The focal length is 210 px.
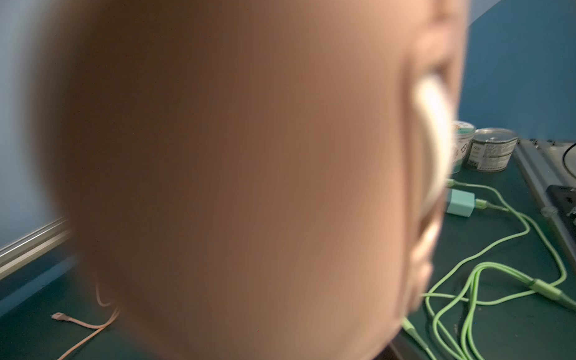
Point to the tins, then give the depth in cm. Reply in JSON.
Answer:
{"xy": [493, 150], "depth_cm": 42.1}

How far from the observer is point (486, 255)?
29.0 cm

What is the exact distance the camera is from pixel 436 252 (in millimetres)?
303

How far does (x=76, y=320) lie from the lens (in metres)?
0.273

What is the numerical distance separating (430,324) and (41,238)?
22.01 inches

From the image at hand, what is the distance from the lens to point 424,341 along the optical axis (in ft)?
0.704

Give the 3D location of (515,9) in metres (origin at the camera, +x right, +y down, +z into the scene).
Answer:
(0.456, -0.320, 0.455)

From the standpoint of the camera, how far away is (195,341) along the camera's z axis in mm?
72

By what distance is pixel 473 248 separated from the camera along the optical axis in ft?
0.987

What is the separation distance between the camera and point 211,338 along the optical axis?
9.9cm

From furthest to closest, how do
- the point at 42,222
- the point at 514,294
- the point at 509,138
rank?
the point at 509,138
the point at 42,222
the point at 514,294

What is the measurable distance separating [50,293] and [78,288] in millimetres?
44

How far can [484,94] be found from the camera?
527mm

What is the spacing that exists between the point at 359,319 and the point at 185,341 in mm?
91

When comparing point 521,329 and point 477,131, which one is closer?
point 521,329

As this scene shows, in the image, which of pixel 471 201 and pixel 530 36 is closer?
pixel 471 201

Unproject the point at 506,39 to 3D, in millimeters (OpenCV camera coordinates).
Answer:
(464, -279, 476)

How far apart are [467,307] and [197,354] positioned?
0.303 meters
